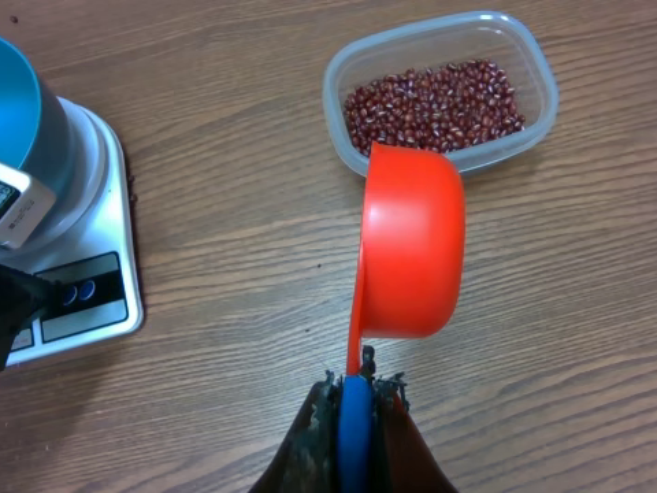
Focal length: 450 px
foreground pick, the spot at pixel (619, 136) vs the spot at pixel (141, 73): the spot at pixel (619, 136)
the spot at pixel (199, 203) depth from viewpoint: 38.8 centimetres
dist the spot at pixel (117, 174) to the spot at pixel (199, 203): 6.9 centimetres
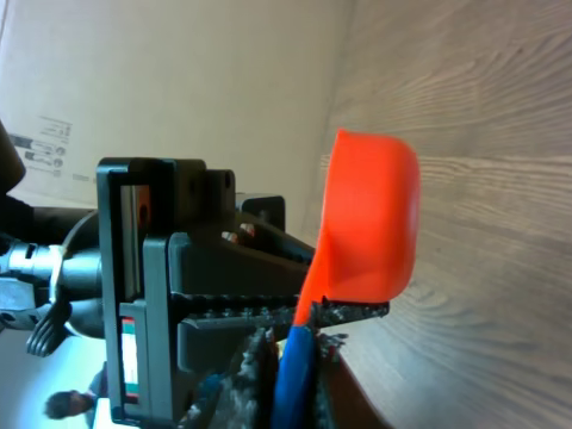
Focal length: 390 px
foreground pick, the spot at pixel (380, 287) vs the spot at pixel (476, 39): the spot at pixel (380, 287)
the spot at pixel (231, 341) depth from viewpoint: 13.4 centimetres
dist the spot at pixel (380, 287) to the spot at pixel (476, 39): 46.4 centimetres
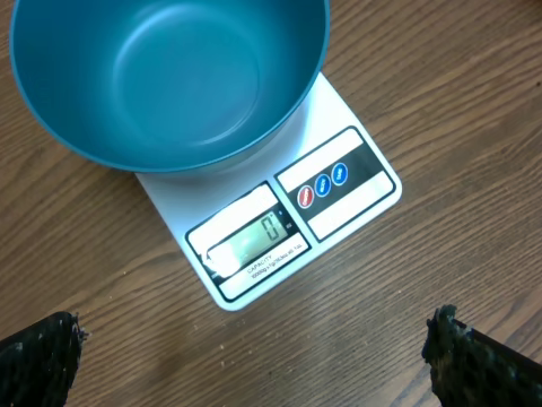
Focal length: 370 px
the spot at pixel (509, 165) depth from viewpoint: 27.7 centimetres
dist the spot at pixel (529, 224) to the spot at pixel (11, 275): 37.7 centimetres
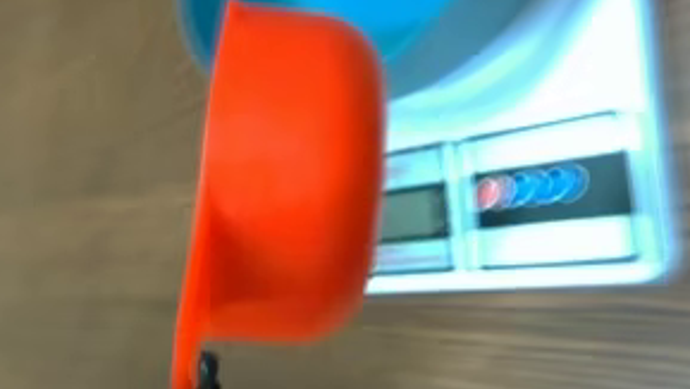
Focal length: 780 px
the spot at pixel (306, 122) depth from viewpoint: 10.9 centimetres
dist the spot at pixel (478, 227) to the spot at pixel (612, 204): 5.3 centimetres
